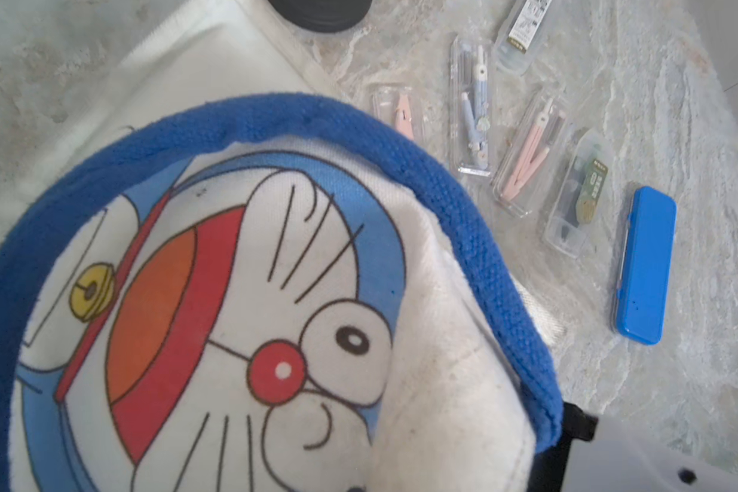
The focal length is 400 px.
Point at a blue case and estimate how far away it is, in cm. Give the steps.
Position in the image: (640, 312)
Endpoints: (636, 340), (655, 190)
Size in the image = √((655 - 636)² + (340 - 190)²) = 151 px
Real size ≈ 15.7 cm
Distance from the camera = focal length × real size / size in the image = 400 × 15.7 / 151 = 41.6 cm
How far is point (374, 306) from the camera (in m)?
0.125
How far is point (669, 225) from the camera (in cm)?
43.2
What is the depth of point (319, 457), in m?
0.118
